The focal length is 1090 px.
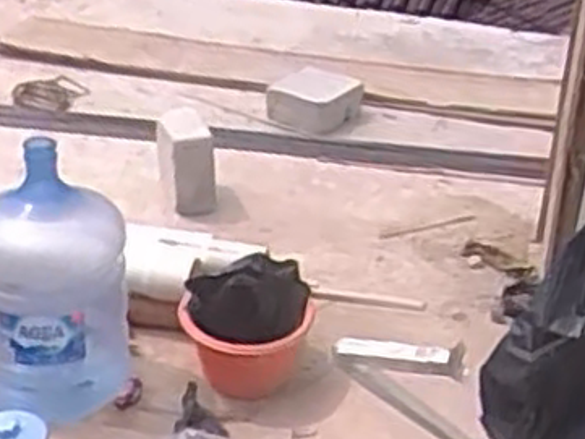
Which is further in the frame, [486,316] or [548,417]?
[486,316]

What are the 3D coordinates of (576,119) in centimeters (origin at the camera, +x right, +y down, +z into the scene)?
(61.2, -21.7, 233.4)

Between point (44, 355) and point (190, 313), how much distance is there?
0.343m

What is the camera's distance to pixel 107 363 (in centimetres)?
221.8

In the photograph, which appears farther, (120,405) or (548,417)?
(120,405)

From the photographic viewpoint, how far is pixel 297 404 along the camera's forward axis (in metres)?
2.170

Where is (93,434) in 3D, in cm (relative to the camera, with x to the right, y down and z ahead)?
(-37.9, 41.0, 210.1)

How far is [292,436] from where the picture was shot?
2091mm

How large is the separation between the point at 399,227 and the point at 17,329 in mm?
1209

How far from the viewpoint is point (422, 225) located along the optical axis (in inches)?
114.09

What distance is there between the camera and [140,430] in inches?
83.09

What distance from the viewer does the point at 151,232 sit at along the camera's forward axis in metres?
2.676

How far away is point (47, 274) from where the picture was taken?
213.7cm

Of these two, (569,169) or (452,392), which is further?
(569,169)

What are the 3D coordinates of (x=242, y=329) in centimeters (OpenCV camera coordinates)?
(-9.7, 21.4, 212.7)

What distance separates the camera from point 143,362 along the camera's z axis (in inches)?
93.22

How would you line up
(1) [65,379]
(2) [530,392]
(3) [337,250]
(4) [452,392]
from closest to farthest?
(2) [530,392] < (4) [452,392] < (1) [65,379] < (3) [337,250]

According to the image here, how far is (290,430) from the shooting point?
2105 mm

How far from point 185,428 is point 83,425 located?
24.0 centimetres

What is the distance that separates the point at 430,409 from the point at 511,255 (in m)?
0.910

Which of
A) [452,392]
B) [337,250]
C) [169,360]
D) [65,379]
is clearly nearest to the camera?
[452,392]

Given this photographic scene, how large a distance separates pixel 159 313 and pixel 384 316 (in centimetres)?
52.6

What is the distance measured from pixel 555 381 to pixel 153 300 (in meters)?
1.272
